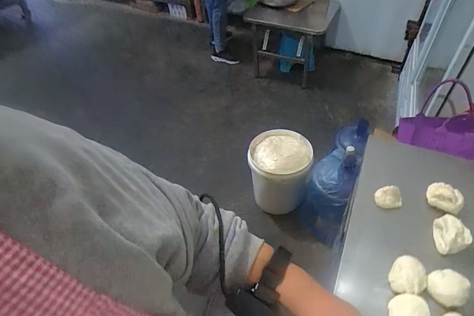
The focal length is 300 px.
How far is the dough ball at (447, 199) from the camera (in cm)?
68.0
